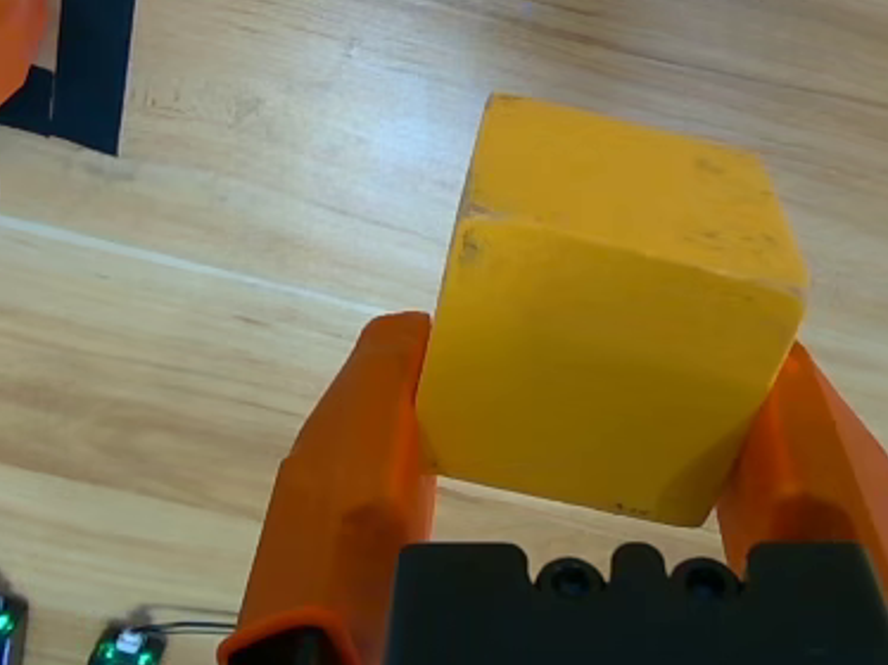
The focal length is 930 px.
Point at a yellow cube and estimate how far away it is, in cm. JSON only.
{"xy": [623, 298], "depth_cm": 11.0}
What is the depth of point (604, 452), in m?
0.123
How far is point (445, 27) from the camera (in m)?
0.258
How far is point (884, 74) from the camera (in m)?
0.263
